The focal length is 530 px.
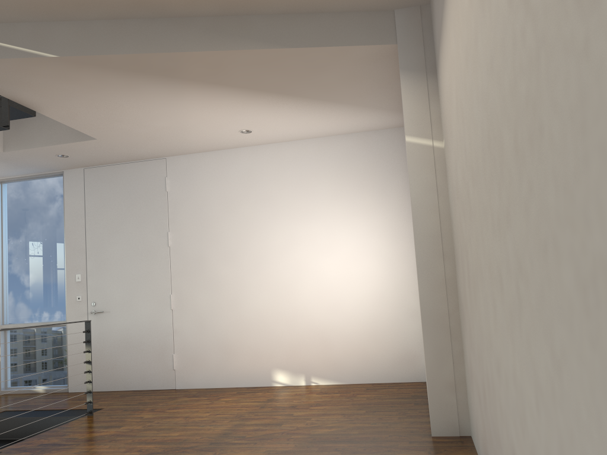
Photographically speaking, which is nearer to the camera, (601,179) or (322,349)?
(601,179)

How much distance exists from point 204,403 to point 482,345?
2774 mm

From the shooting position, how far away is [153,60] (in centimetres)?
303

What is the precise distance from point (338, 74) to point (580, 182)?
292 cm

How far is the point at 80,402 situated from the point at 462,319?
11.2 feet

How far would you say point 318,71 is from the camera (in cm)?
334

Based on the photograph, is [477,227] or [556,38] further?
[477,227]

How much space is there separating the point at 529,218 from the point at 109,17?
274cm

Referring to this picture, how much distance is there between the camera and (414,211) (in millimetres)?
2927

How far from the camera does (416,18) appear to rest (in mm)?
3013

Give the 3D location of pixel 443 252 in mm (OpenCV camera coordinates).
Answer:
(765, 59, 2881)

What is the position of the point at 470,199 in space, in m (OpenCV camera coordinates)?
(0.60, -0.15, 1.88)

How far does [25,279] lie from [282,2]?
407cm

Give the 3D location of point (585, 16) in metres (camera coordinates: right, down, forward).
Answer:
(0.32, -0.26, 0.60)

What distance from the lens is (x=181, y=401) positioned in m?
4.26

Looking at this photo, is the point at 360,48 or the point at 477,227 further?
the point at 360,48

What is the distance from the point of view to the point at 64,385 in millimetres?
5212

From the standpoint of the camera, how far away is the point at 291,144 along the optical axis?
4.82 meters

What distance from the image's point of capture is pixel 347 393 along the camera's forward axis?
13.5 ft

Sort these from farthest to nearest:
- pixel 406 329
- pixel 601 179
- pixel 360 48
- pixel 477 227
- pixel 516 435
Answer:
pixel 406 329 > pixel 360 48 > pixel 477 227 > pixel 516 435 > pixel 601 179

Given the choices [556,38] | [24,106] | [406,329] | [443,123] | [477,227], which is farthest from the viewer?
[406,329]

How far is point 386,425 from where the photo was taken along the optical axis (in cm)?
311

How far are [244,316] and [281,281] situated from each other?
47 centimetres
